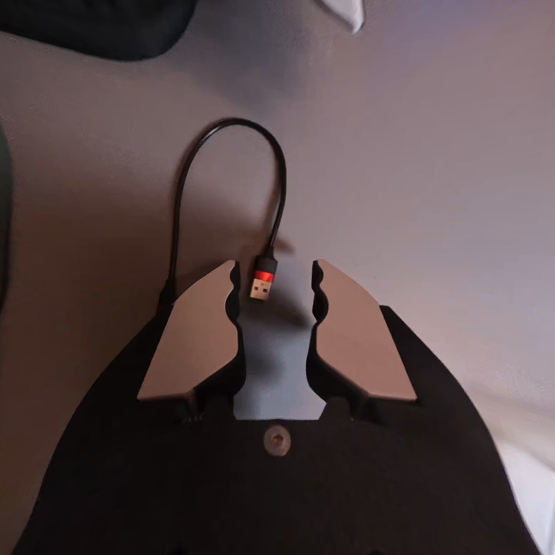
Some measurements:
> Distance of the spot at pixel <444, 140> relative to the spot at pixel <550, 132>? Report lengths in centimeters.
Just about 8 cm.
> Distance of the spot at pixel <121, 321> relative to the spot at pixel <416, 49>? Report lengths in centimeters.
Just about 28 cm.
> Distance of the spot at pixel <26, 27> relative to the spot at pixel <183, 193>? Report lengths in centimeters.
Just about 16 cm.
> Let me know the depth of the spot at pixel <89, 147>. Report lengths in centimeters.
Roughly 16 cm.
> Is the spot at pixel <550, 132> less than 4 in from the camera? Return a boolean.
False
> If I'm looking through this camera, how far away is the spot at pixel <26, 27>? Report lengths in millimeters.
It's roughly 160 mm from the lens.
